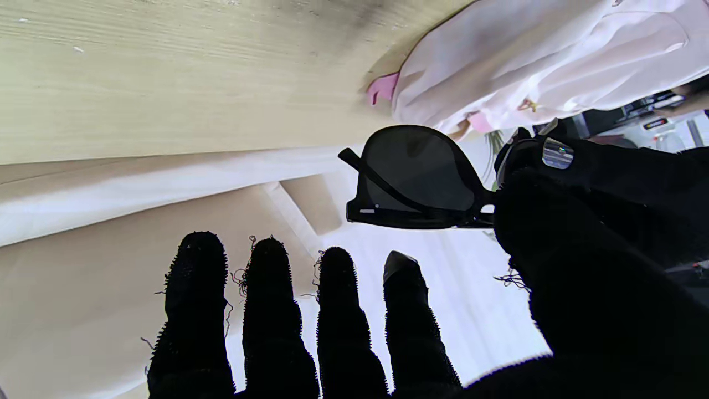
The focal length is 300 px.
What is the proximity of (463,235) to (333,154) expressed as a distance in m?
0.413

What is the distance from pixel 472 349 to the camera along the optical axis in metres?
0.661

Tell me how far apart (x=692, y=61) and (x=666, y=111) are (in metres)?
2.331

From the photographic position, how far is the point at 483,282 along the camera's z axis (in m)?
0.767

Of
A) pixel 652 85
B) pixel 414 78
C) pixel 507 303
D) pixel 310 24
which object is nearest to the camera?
pixel 310 24

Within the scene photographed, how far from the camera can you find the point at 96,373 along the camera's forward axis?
0.349 metres

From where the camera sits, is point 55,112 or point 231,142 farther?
point 231,142

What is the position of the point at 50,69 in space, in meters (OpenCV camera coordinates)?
(-0.241, -0.105, 0.240)

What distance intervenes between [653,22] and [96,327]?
2.513ft

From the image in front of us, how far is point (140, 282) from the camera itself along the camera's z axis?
0.407 m

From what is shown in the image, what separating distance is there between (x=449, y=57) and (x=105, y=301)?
0.508 m

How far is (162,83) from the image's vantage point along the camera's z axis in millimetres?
295

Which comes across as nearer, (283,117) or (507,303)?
(283,117)

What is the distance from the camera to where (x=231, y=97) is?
35.4 centimetres

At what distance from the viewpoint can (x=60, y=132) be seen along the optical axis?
32.7cm

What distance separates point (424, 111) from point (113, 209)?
436 millimetres

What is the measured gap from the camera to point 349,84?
0.398 meters

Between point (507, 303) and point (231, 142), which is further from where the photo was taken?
point (507, 303)

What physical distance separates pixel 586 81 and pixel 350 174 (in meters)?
0.427

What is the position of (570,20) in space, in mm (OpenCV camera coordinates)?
(200, -161, 270)

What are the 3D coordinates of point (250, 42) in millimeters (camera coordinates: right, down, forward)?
(-89, -142, 274)

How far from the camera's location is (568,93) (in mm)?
495

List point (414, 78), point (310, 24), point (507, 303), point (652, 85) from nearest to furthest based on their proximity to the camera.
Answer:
point (310, 24) → point (414, 78) → point (652, 85) → point (507, 303)
